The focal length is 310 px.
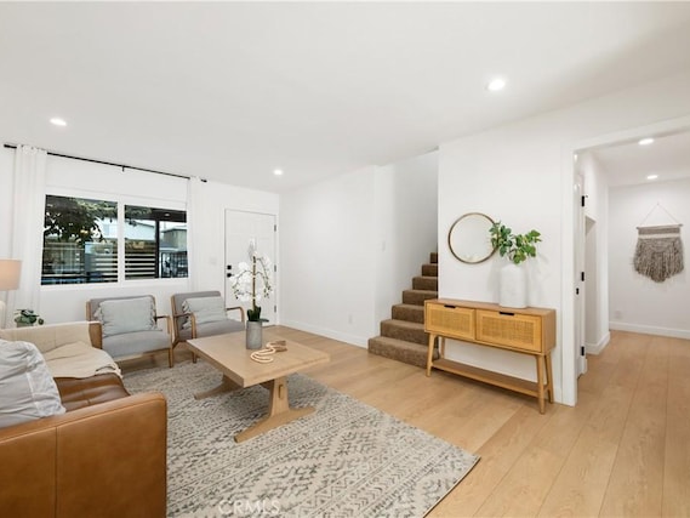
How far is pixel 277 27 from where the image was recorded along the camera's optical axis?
5.60 feet

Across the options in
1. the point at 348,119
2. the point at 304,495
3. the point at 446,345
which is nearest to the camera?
the point at 304,495

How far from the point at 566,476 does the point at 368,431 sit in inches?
45.5

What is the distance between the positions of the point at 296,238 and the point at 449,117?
3363mm

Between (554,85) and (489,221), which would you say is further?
(489,221)

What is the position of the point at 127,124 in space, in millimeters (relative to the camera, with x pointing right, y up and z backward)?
(-2022, 1253, -2913)

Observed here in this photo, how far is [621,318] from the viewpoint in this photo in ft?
16.7

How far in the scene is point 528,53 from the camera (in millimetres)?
1906

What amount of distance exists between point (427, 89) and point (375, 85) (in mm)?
396

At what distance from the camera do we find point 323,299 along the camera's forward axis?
4947mm

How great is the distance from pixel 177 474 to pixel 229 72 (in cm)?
249

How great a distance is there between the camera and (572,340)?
2.57 meters

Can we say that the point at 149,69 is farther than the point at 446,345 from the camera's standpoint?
No

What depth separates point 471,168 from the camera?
3.19 metres

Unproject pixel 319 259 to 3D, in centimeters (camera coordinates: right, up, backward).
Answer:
(-41, 0, -503)

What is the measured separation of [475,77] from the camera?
7.07 ft

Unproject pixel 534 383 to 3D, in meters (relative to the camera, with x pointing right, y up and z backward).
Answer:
(1.66, -1.10, -2.73)

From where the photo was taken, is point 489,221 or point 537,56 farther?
point 489,221

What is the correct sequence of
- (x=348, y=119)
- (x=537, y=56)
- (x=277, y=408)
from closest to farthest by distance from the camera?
(x=537, y=56) → (x=277, y=408) → (x=348, y=119)

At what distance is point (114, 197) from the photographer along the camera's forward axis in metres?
4.14

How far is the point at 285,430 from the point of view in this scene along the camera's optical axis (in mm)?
2182

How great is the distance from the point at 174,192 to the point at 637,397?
5813 millimetres

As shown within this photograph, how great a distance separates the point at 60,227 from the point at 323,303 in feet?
11.4
